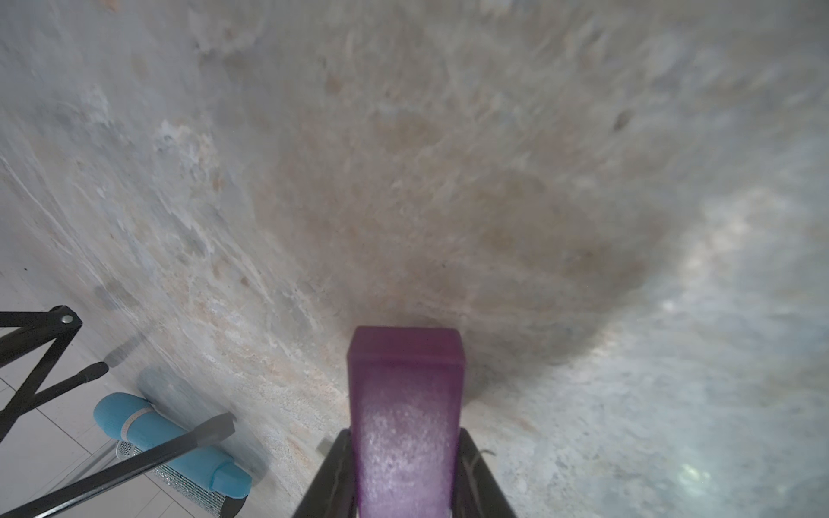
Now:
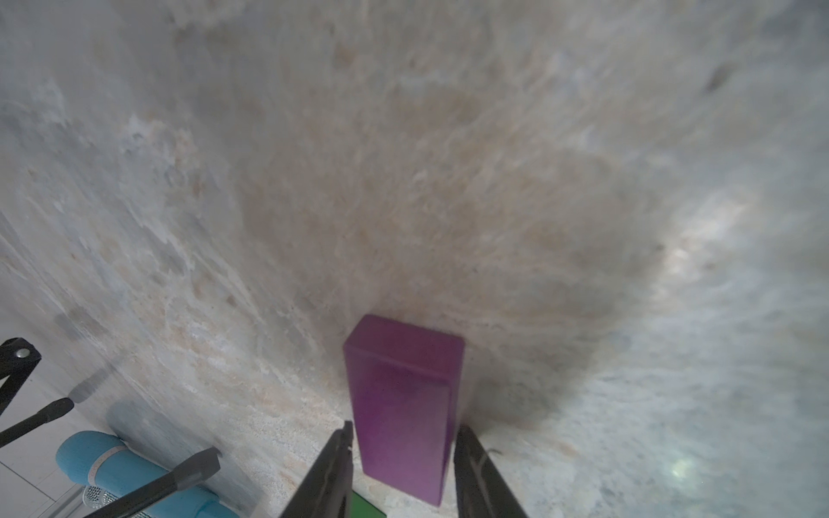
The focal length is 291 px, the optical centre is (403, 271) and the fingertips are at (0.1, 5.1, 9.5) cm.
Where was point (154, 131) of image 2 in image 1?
[182, 134]
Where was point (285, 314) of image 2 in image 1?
[290, 295]
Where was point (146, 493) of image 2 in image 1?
[167, 449]
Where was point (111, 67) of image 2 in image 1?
[147, 80]
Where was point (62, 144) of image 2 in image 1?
[105, 141]
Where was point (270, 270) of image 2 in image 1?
[276, 256]
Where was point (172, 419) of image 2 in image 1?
[193, 385]
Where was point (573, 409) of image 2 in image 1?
[529, 389]
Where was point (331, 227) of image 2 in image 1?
[326, 223]
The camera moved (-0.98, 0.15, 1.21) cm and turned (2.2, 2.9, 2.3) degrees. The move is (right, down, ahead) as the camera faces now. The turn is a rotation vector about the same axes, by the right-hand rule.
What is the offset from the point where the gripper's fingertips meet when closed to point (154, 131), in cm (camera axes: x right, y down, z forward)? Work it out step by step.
Same point in image 1: (182, 134)
Lens distortion: small
With the camera's turn undone = (182, 134) rotated by (-2.2, -2.9, -2.3) degrees = (157, 152)
Shift in y = 152 - 131 = 21 px
Pixels from centre = 152 - 271 = -119 px
Depth = (focal length * move down - pixels from centre * move ahead) / shift = (291 * 0.15 - (-119) * 1.21) / 21 = (43.65 - (-143.99)) / 21 = 187.64 / 21 = 8.9 cm
Right of the camera ~ -7.6 cm
Down from the camera ~ -4.1 cm
Offset = (right, down, depth) - fingertips = (-7.6, -4.1, 8.9) - (0.1, 5.1, 9.5) = (-7.7, -9.2, -0.6) cm
Is that point where the fingertips would close? no
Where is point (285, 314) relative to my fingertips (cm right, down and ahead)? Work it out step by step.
Same point in image 1: (290, 295)
Lens distortion: small
With the camera's turn undone = (290, 295) rotated by (-2.2, -2.9, -2.3) degrees = (273, 312)
Shift in x = 273 - 285 = -12 px
Pixels from centre = 273 - 403 = -130 px
Depth = (focal length * move right - pixels from centre * move ahead) / shift = (291 * (-0.98) - (-130) * 1.21) / (-12) = (-285.18 - (-157.3)) / (-12) = -127.88 / (-12) = 10.7 cm
Right of the camera = (x - centre x) * depth / focal length = (285 - 403) * 10.7 / 291 = -4.3 cm
Down from the camera = (y - centre y) * depth / focal length = (314 - 271) * 10.7 / 291 = 1.6 cm
Offset = (right, down, depth) - fingertips = (-4.3, 1.6, 10.7) - (0.1, 5.1, 9.5) = (-4.4, -3.5, 1.2) cm
Is that point where the fingertips would close? no
